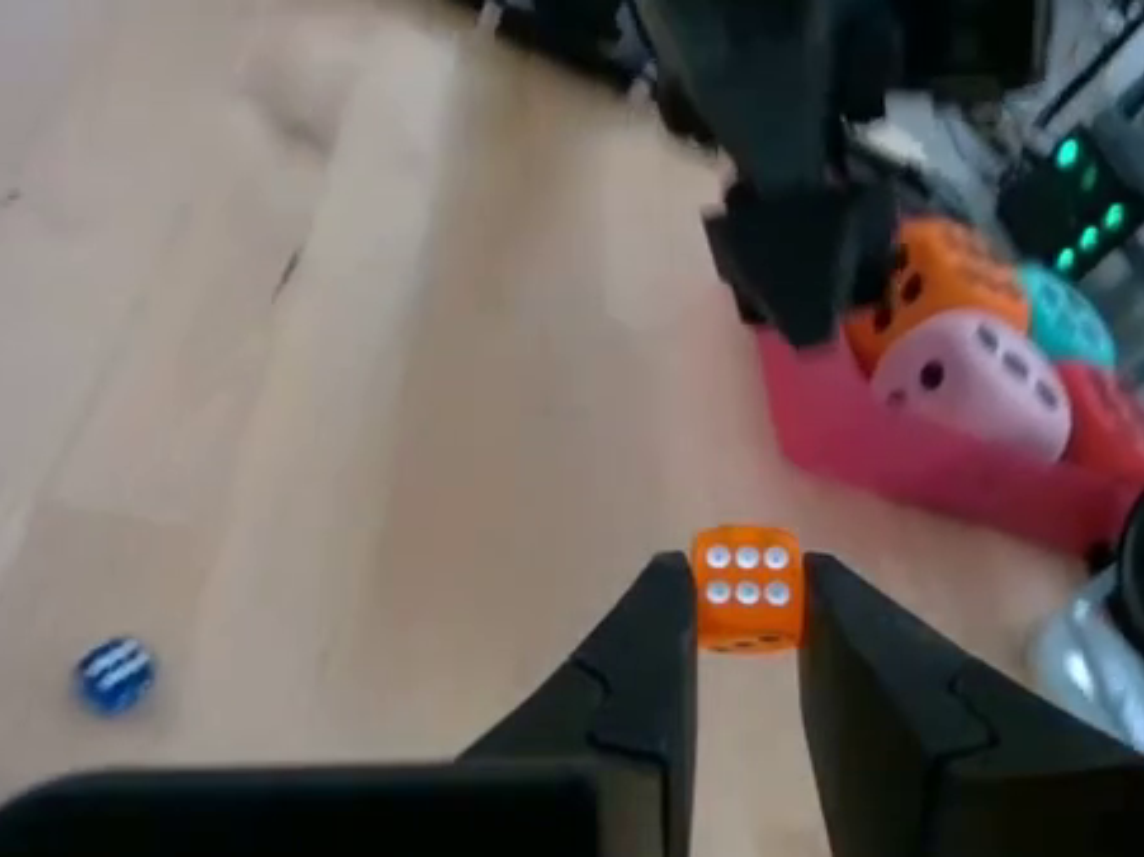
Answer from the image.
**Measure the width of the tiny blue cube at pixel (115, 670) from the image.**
1.9 centimeters

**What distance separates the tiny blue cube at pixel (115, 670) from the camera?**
20.6 centimeters

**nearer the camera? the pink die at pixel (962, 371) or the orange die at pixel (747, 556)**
The orange die

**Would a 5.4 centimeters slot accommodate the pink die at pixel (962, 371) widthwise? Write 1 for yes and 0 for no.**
0

